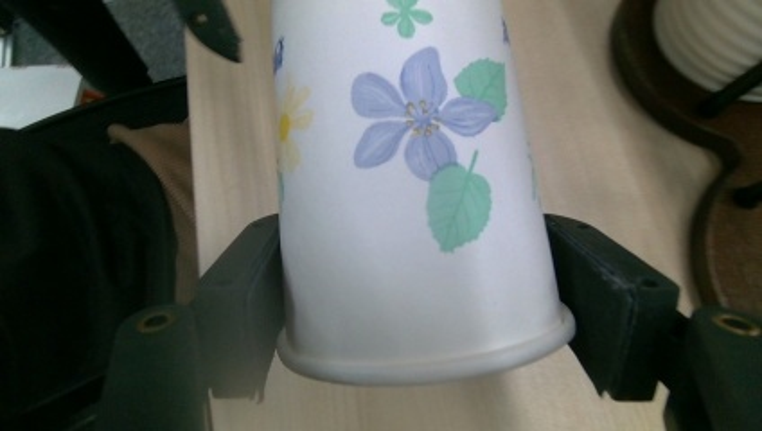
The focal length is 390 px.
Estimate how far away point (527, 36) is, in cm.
18.4
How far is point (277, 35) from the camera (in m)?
0.07
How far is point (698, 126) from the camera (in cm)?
15.4
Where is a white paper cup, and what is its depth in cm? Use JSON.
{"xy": [425, 304], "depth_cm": 5.4}
